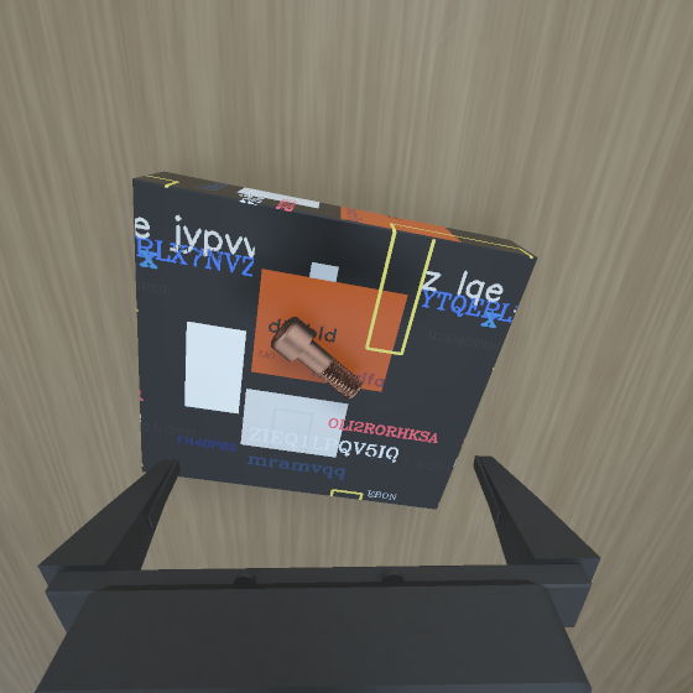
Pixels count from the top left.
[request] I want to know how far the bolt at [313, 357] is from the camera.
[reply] 19.7cm
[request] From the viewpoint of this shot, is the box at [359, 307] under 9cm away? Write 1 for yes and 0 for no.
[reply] 0
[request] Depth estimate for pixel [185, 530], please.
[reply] 32.1cm
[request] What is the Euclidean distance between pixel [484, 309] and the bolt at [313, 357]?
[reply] 8.5cm
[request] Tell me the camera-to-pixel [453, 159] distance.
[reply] 20.7cm
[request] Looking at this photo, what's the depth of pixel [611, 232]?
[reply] 22.4cm
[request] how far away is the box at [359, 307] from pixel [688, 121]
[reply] 18.0cm
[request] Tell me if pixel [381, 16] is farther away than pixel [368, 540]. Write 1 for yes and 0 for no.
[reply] 0
